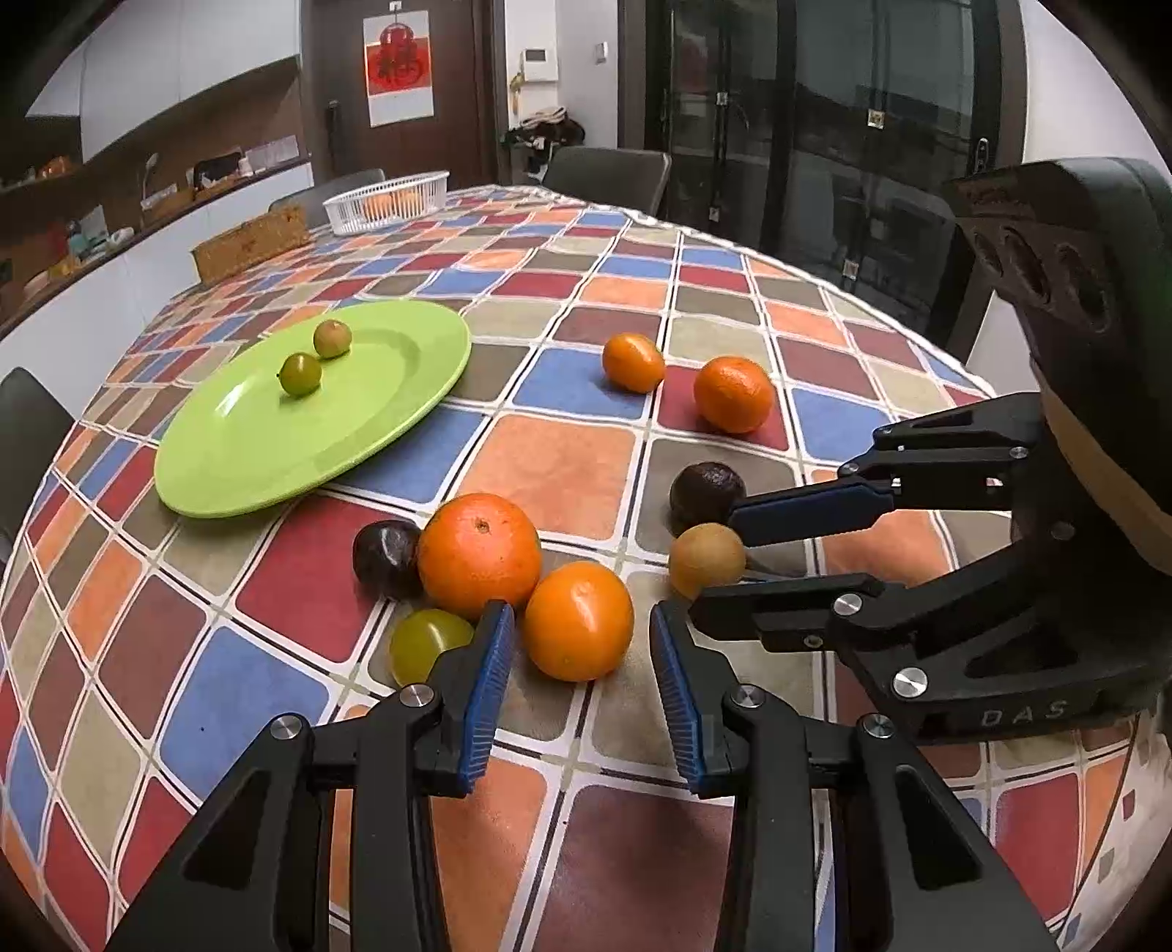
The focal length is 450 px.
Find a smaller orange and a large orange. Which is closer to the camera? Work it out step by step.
Smaller orange: at (632, 362), depth ≈ 22.3 cm
Large orange: at (477, 550), depth ≈ 12.9 cm
Comparison: 12.9 < 22.3
Answer: large orange
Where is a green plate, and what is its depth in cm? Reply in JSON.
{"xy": [242, 447], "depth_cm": 20.8}
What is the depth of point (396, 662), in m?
0.117
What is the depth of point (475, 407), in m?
0.230
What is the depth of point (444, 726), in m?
0.072
